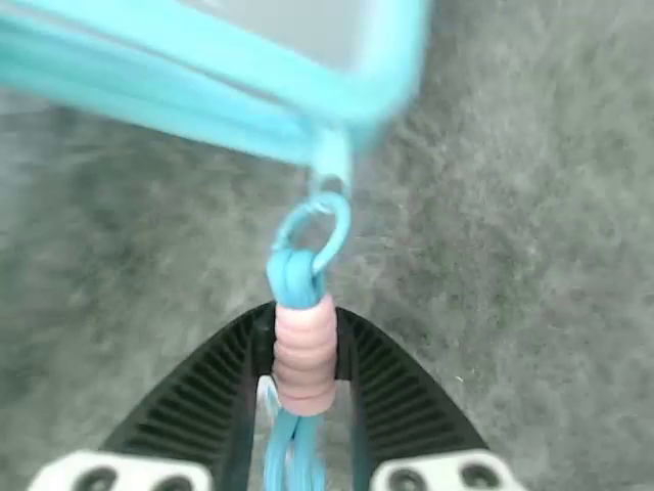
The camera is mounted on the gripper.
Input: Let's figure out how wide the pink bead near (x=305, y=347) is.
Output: 1.5 cm
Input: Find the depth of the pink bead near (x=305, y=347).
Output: 11.5 cm
